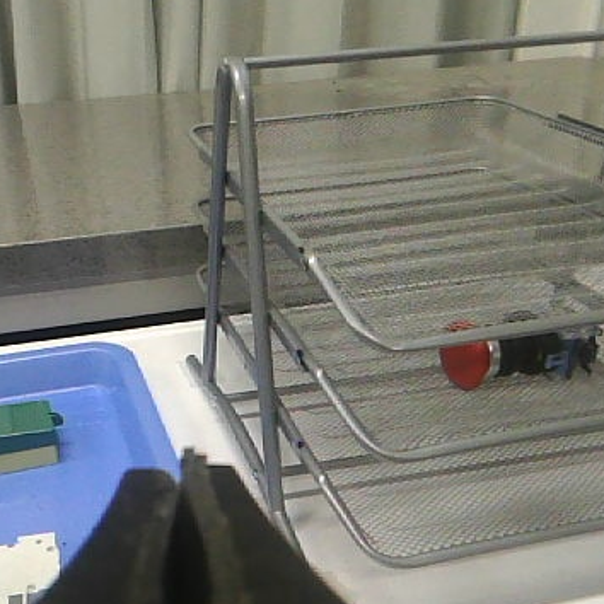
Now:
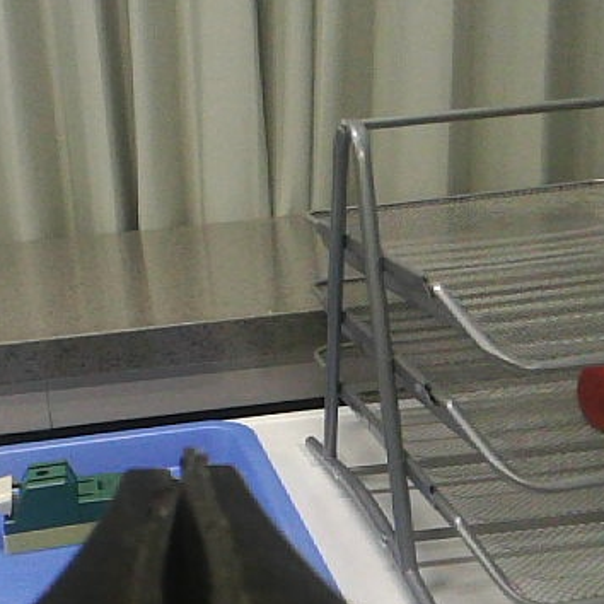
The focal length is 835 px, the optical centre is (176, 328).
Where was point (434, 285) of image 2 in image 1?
[309, 257]
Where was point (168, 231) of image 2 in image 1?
[49, 107]
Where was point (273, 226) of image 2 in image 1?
[160, 106]
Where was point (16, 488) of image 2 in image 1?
out of view
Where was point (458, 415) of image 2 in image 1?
[327, 387]
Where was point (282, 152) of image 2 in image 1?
[170, 24]
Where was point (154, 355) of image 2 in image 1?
[32, 270]
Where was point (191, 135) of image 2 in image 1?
[73, 2]
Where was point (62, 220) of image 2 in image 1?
out of view
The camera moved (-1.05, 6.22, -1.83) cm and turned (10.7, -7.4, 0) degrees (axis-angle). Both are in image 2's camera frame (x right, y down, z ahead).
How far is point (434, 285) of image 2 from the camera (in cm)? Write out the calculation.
Match in image 1: (309, 257)
Lens distortion: small
Corrected for the turn = (309, 257) rotated by (-10.7, 7.4, 0) degrees = (423, 414)
Parallax in y = 414 - 285 = 129 px
Pixels from centre = 414 - 328 = 86 px
Depth = (focal length * move down - pixels from centre * move ahead) / parallax = (835 * 6.22 - 86 * (-1.83)) / 129 = (5193.7 - (-157.38)) / 129 = 5351.08 / 129 = 41.5 cm
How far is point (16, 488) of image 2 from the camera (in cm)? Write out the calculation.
Match in image 1: out of view, so can't triangulate
Depth by eye ~ 58.3 cm
